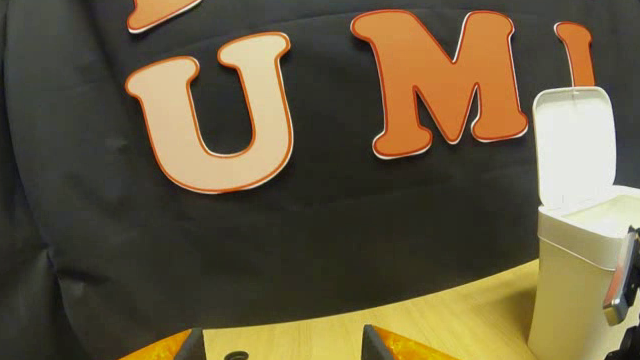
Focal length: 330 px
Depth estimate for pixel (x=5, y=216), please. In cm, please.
32.1 centimeters
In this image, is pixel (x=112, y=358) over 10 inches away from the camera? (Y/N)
Y
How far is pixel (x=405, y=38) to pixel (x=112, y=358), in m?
0.874 meters
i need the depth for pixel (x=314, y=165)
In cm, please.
53.2 centimeters
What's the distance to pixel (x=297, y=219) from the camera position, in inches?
21.6 inches
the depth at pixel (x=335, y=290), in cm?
58.2 centimeters
